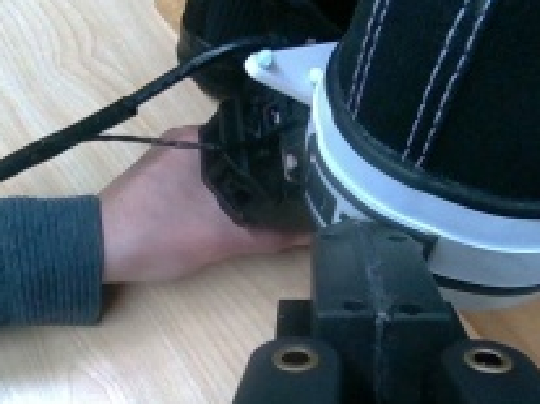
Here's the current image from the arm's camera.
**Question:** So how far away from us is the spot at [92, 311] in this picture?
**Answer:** 31.4 centimetres

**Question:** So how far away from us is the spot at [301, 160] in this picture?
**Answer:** 27.7 centimetres

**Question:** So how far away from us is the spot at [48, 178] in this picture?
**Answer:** 40.4 centimetres

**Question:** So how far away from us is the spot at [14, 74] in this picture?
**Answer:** 46.3 centimetres

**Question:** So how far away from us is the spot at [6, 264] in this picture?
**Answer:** 28.1 centimetres

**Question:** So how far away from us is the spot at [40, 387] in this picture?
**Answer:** 32.1 centimetres

